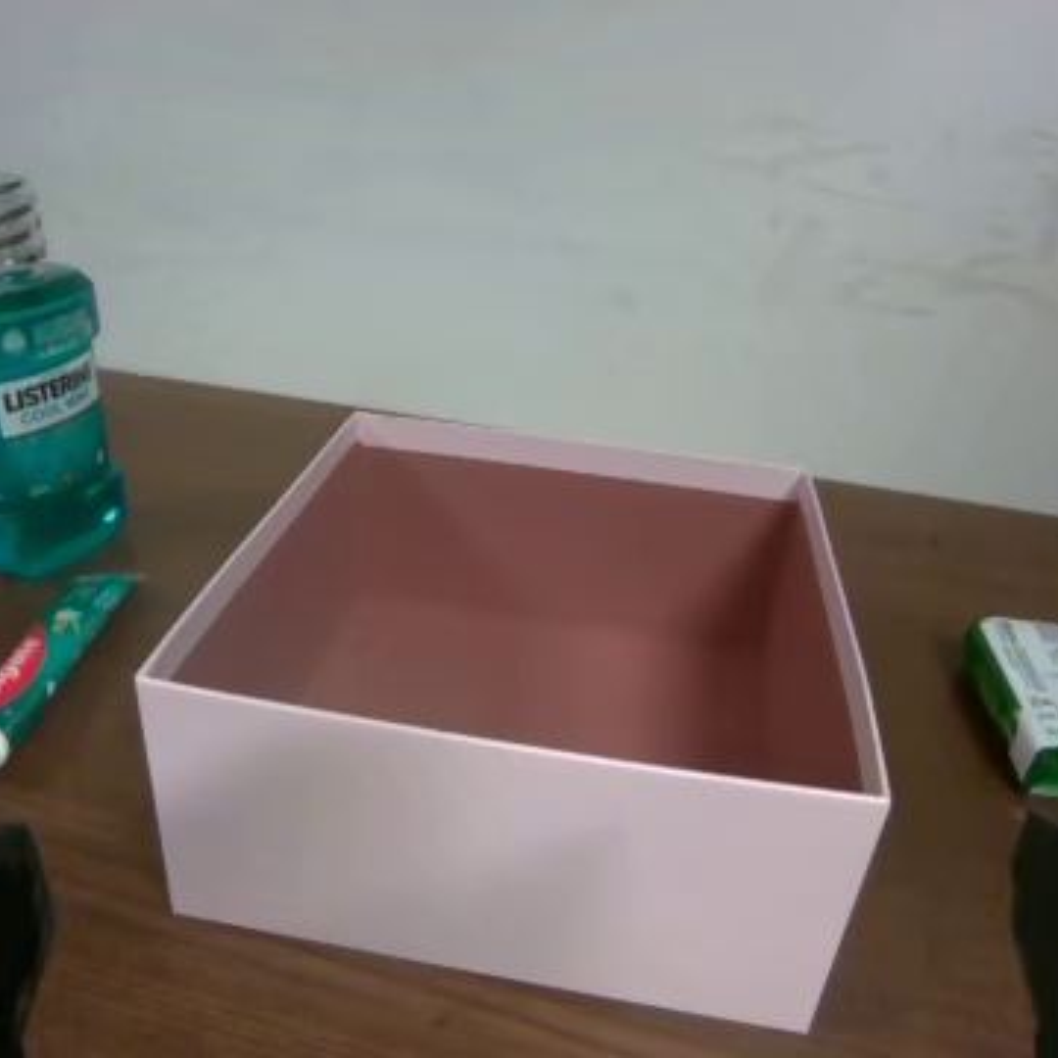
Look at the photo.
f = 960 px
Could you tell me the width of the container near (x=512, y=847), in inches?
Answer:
7.5 in
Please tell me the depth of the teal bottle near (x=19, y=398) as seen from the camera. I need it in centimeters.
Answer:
41.4 cm
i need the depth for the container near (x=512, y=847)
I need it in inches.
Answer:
10.2 in
